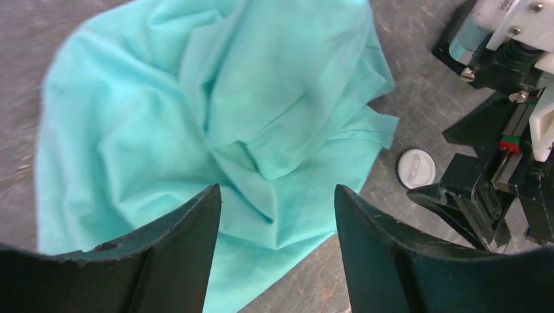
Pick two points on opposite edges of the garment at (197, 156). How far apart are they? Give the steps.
Actual size ≈ 27.6 cm
Edges: (36, 156), (375, 156)
Size in pixels = 375 − 36 = 339 px
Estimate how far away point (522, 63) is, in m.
0.099
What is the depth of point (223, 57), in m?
0.174
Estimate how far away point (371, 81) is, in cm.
24.8
